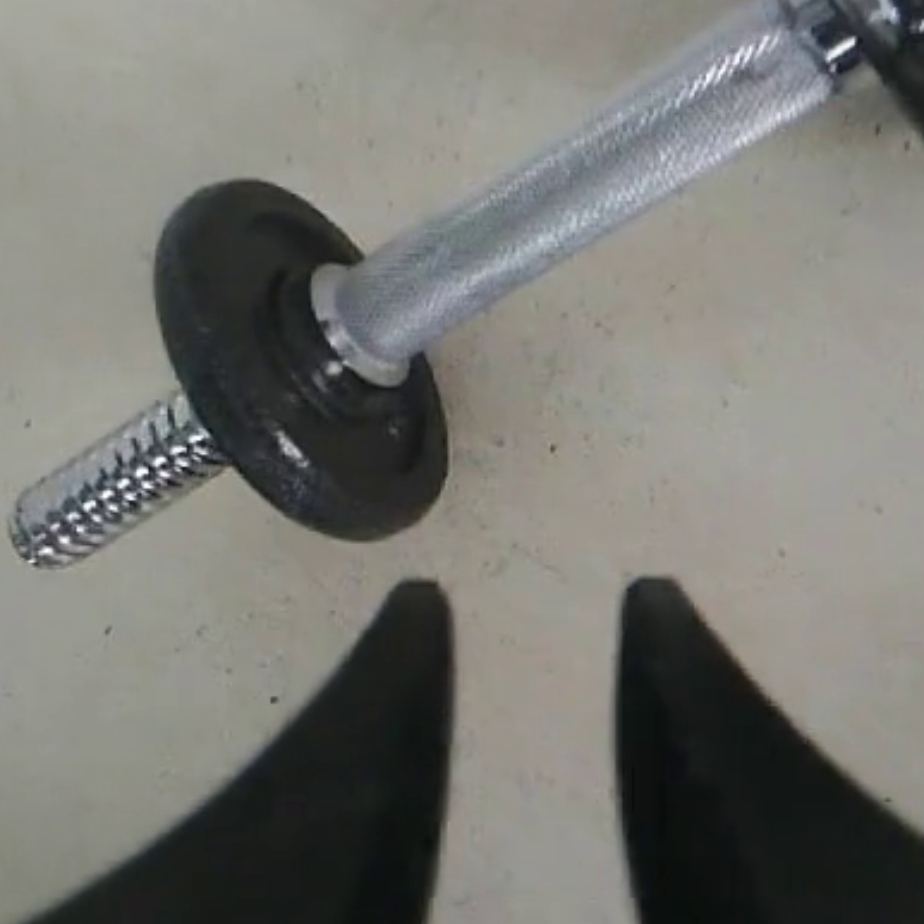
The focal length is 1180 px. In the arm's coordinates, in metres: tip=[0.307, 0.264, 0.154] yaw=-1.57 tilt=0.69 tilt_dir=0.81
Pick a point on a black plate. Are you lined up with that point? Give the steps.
Black plate: pixel (302, 362)
Spot straight below the gripper: (895, 569)
Error right in the picture ≈ -0.104 m
Error up in the picture ≈ 0.041 m
Picture right, in the arm's axes = (cos(yaw), sin(yaw)) = (cos(-1.57), sin(-1.57)) = (0.001, -1.000)
Picture up, in the arm's axes = (-sin(yaw), cos(yaw)) = (1.000, 0.001)
Move = error right × picture right + error up × picture up = -0.104 × (0.001, -1.000) + 0.041 × (1.000, 0.001) = (0.041, 0.104) m
Goal = tip + move = (0.307, 0.264) + (0.041, 0.104) = (0.348, 0.368) m
Distance to move = √(0.041² + 0.104²) = 0.112 m
Lined up (within 0.02 m)? 0.112 ≥ 0.02, so no
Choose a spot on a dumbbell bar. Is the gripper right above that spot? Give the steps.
Dumbbell bar: pixel (587, 185)
Spot straight below the gripper: (895, 569)
Error right in the picture ≈ -0.040 m
Error up in the picture ≈ 0.073 m
Picture right, in the arm's axes = (cos(yaw), sin(yaw)) = (cos(-1.57), sin(-1.57)) = (0.001, -1.000)
Picture up, in the arm's axes = (-sin(yaw), cos(yaw)) = (1.000, 0.001)
Move = error right × picture right + error up × picture up = -0.040 × (0.001, -1.000) + 0.073 × (1.000, 0.001) = (0.073, 0.040) m
Goal = tip + move = (0.307, 0.264) + (0.073, 0.040) = (0.380, 0.304) m
Distance to move = √(0.073² + 0.040²) = 0.083 m
Lined up (within 0.02 m)? 0.083 ≥ 0.02, so no
